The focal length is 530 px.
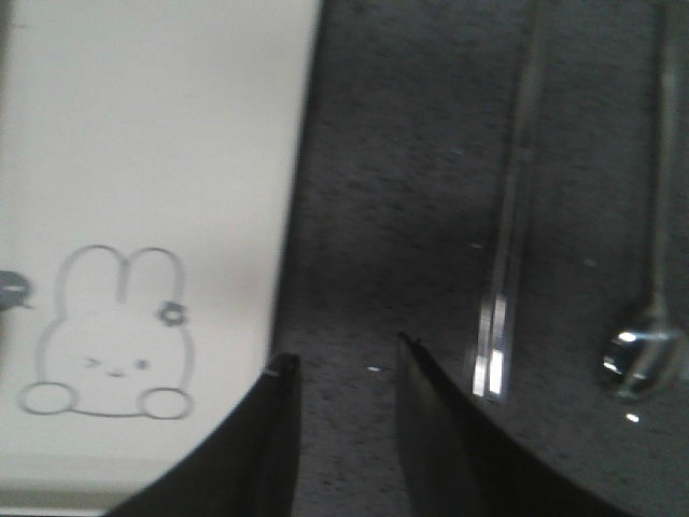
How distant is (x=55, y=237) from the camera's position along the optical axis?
0.707 ft

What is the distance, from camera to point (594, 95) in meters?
0.238

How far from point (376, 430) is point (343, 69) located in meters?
0.157

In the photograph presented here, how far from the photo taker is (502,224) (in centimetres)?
23.6

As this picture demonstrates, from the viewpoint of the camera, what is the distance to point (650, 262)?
244 millimetres

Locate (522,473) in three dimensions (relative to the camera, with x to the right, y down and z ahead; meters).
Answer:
(0.023, 0.029, 0.069)

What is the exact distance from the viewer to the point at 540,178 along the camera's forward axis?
9.33 inches

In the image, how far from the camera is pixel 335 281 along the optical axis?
0.229 metres

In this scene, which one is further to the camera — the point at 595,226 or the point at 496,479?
the point at 595,226

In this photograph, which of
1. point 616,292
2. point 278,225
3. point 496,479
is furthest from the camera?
point 616,292

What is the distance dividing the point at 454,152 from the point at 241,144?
0.092 m

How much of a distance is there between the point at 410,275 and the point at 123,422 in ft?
0.445

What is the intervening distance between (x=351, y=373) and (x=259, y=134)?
0.110 metres

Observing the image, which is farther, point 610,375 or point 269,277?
point 610,375

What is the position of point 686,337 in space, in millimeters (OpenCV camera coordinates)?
(160, 42, 248)

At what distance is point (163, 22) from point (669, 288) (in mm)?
250

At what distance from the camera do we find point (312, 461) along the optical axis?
0.232m

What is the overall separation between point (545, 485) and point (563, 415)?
0.649ft

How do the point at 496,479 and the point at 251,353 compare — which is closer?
the point at 496,479

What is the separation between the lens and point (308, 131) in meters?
0.225

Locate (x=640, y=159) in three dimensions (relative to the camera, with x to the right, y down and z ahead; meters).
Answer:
(0.135, -0.039, 0.241)

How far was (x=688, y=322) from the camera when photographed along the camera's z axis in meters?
0.248

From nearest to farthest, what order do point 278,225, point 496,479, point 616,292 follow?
point 496,479, point 278,225, point 616,292
